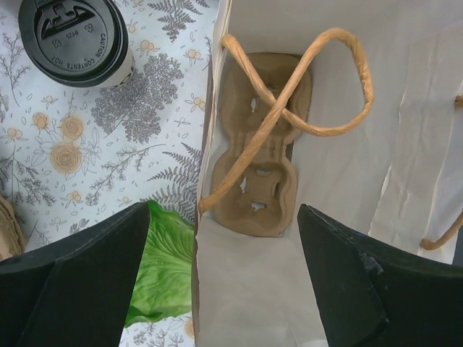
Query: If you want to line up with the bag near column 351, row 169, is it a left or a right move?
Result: right
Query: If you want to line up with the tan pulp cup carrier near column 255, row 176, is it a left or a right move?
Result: right
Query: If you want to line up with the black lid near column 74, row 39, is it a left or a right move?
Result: left
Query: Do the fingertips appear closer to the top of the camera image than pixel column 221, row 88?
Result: no
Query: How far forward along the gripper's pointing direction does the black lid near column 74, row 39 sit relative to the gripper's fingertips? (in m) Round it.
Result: 0.16m
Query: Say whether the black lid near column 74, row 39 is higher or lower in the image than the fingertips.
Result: higher
